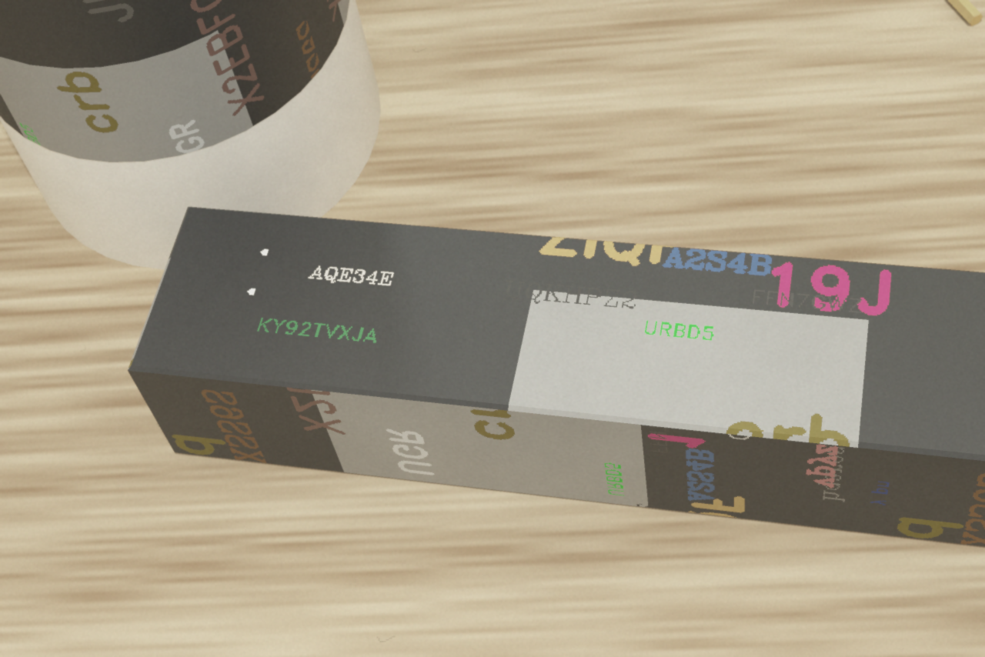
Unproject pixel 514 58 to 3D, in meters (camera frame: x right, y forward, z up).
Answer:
(0.006, 0.411, 0.068)

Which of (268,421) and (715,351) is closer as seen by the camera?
(715,351)

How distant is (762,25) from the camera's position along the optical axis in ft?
1.337

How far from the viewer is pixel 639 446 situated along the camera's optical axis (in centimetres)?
31.5

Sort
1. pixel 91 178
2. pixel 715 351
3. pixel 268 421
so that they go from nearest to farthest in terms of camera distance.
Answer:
pixel 715 351 < pixel 268 421 < pixel 91 178

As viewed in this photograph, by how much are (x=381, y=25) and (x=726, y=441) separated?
170 millimetres

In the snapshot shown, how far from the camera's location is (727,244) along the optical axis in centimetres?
37.1

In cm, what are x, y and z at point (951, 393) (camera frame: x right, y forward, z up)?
(8.5, 30.3, -1.2)

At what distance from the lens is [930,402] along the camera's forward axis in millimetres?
302

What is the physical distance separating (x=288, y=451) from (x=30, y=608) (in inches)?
2.47

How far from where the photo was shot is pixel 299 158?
0.372 meters

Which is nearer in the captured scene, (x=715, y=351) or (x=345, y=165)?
(x=715, y=351)

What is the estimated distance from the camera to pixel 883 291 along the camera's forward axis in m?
0.317

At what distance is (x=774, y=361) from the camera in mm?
311

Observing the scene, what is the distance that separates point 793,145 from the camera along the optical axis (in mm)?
385

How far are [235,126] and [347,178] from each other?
4.5cm

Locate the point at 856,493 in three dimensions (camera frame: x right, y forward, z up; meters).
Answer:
(0.070, 0.314, -0.032)

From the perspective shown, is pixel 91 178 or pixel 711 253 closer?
pixel 711 253

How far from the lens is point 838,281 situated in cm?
31.9

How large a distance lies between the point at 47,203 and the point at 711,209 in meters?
0.161

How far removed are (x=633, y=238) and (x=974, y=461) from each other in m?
0.107

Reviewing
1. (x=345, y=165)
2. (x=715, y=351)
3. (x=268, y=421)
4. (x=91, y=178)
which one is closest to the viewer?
(x=715, y=351)

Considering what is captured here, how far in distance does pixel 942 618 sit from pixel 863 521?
0.024 metres
